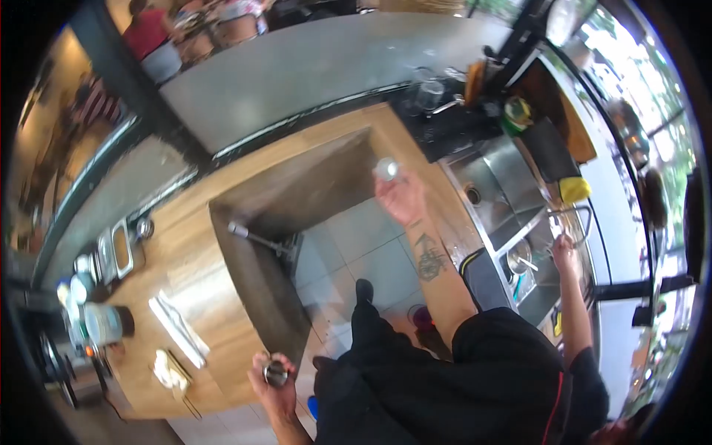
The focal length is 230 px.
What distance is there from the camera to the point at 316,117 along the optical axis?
658 millimetres

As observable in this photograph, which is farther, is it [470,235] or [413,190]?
[470,235]

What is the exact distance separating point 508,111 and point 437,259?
2.436 feet

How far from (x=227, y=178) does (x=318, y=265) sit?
0.972 m

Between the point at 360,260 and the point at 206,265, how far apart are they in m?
1.084

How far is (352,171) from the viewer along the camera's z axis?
37.84 inches

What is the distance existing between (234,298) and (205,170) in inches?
15.54

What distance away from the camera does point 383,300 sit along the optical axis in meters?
1.479

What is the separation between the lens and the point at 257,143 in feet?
2.024

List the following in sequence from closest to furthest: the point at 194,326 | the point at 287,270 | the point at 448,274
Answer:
the point at 448,274 < the point at 194,326 < the point at 287,270

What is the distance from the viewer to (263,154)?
63.8 centimetres

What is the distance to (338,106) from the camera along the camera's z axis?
0.658 meters

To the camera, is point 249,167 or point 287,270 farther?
point 287,270

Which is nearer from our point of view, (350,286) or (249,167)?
(249,167)

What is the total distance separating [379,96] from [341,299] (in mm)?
1220

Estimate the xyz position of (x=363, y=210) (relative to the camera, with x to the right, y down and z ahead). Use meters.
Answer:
(0.063, -0.103, 1.582)

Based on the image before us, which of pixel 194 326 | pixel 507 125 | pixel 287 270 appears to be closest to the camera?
pixel 194 326

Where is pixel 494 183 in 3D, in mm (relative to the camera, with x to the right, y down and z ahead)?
(650, -193, 903)

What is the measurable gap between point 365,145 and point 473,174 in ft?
1.719

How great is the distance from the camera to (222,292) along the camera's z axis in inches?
21.59

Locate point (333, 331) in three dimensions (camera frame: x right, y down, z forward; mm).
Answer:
(-133, 698, 1392)

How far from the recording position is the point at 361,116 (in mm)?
685

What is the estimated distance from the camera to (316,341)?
4.451 ft
